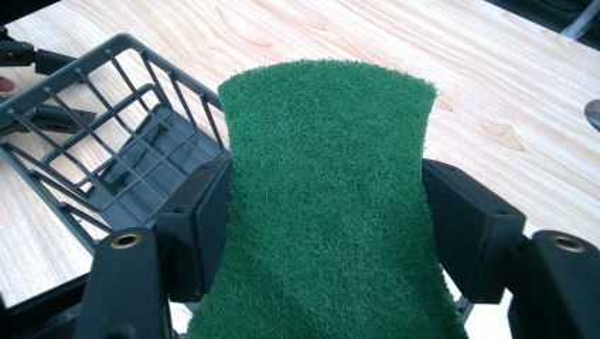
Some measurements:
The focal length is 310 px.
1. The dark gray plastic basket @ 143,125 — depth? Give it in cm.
22.9 cm.
